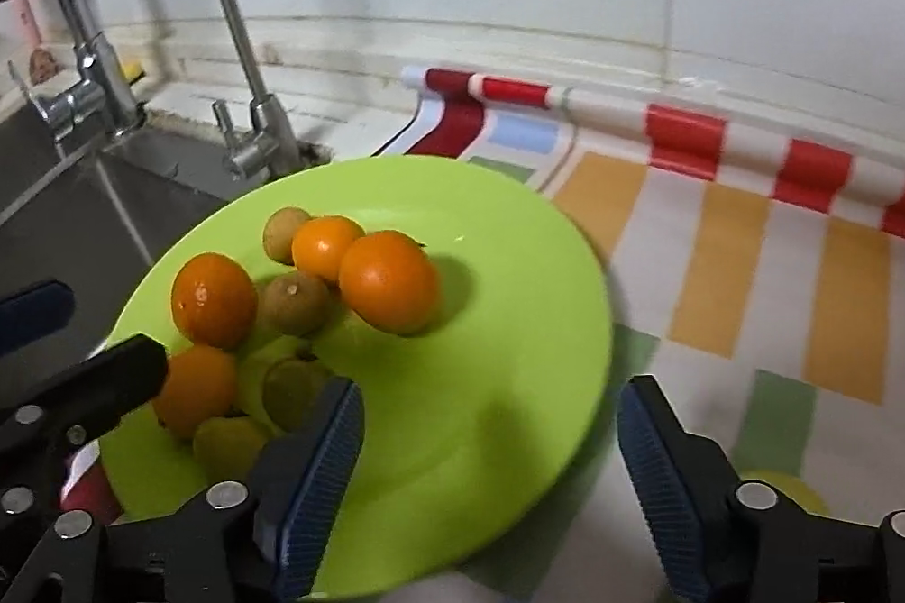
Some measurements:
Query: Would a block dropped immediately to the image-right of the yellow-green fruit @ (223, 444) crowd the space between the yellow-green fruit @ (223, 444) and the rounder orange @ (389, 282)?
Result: yes
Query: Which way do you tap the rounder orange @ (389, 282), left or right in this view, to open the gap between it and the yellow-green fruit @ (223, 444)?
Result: right
